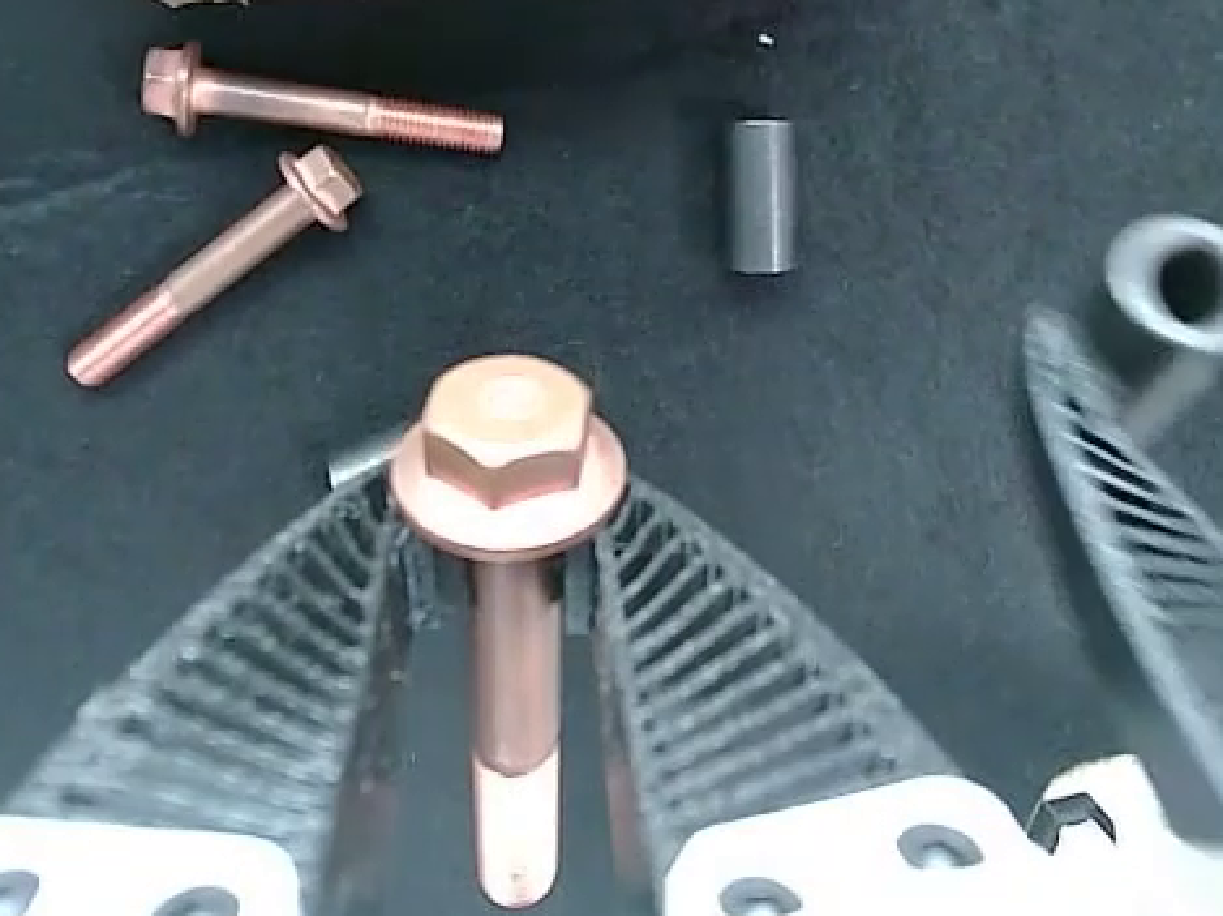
Question: In terms of depth, which comes first from the camera: the held bolt or the loose sleeve? Reply in plain English.
Answer: The held bolt, I think.

Question: How long is the loose sleeve, measured along its longest visible side in millimetres? Reply in plain English.
Answer: Around 34 millimeters long.

Question: Can you estimate how wide the loose sleeve actually is in millimetres? Reply in plain English.
Answer: Around 15 millimeters across.

